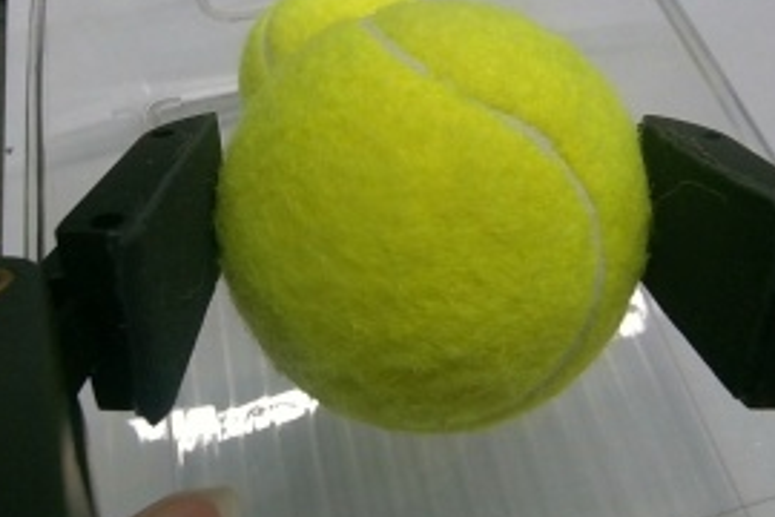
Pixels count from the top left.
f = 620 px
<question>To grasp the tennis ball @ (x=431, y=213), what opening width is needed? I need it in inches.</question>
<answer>2.6 inches</answer>
